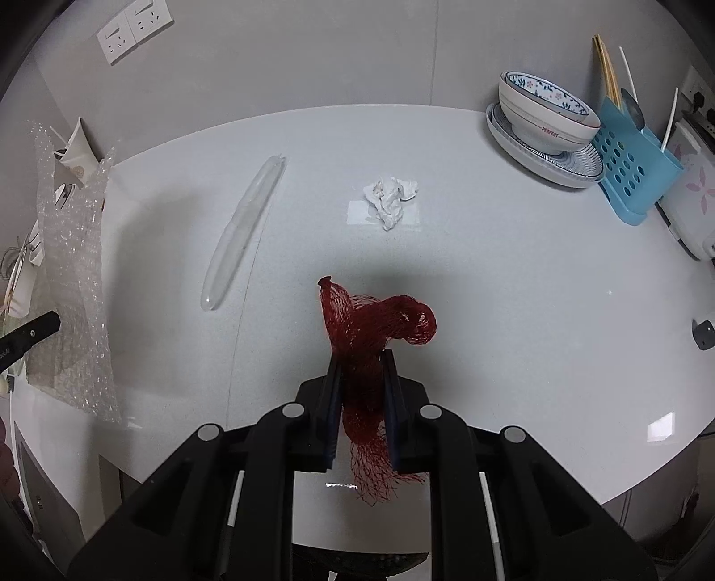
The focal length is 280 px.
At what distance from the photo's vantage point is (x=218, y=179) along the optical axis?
12.13 inches

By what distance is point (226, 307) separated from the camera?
0.229 meters

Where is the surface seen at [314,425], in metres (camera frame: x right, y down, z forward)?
(-0.014, 0.039, 0.072)

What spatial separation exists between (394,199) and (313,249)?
89mm

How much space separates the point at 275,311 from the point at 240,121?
36.8cm

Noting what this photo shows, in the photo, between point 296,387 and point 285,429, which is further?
point 296,387

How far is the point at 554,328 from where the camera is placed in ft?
0.665

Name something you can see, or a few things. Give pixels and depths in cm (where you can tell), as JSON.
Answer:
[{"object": "long clear inflated plastic tube", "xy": [244, 233]}, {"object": "round white table", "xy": [514, 313], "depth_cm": 21.1}, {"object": "blue perforated rack", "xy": [635, 166]}, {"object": "crumpled white tissue", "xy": [391, 199], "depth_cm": 24.2}, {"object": "plate", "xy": [521, 152], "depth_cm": 25.2}]

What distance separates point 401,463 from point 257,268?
0.223m

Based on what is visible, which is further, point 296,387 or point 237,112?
point 237,112

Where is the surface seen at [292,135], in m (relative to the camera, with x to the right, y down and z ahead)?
(-0.102, -0.221, 0.336)

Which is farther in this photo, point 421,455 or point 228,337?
point 228,337

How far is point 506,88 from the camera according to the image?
0.762 feet

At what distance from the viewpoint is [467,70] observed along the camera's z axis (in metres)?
0.285

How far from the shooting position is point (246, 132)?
1.160 feet

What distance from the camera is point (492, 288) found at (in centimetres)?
22.3

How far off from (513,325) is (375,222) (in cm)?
15.7

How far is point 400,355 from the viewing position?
0.669ft
